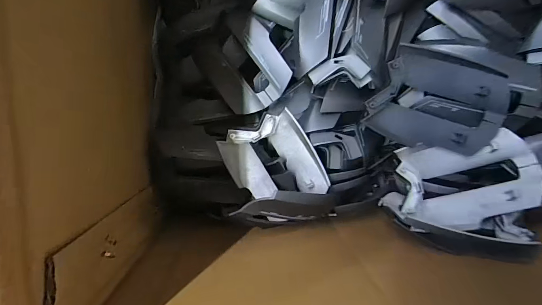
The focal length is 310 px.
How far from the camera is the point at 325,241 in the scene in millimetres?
215

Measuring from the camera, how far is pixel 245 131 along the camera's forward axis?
0.212 metres

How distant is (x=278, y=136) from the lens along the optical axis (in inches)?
8.74

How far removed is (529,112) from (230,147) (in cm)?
19.1

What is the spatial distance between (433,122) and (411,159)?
28mm

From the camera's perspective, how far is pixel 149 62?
0.237 meters

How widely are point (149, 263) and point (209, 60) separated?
14.8 cm

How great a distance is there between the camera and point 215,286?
161 millimetres

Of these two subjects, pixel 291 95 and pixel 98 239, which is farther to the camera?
pixel 291 95

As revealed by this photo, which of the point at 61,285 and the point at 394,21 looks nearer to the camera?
the point at 61,285

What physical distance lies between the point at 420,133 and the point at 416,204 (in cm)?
4.8

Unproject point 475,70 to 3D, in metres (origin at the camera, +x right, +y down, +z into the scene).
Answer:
(0.125, -0.050, 0.187)

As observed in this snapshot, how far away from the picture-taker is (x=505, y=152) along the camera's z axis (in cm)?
18.9

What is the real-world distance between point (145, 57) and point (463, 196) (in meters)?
0.245

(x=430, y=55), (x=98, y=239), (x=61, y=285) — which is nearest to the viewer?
(x=61, y=285)

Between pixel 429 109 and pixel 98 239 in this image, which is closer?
pixel 98 239

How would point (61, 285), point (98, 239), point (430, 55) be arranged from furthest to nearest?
point (430, 55)
point (98, 239)
point (61, 285)

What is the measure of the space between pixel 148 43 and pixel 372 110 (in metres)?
0.174

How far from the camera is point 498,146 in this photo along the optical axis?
0.618ft

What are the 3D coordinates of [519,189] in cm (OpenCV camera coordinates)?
(14.5, 2.1, 17.9)

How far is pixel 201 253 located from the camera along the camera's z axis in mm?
199

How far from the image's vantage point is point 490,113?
19.1cm

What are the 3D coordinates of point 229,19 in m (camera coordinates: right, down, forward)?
(-0.031, -0.099, 0.229)
